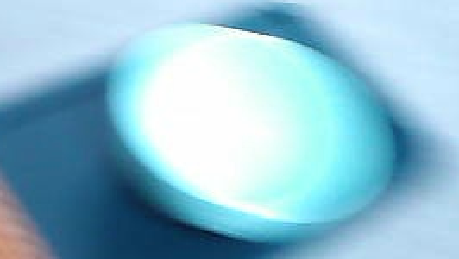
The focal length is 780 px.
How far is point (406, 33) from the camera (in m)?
0.57
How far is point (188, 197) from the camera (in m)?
0.36
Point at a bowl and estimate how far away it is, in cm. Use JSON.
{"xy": [256, 133], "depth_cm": 43.0}
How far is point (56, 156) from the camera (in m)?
0.42
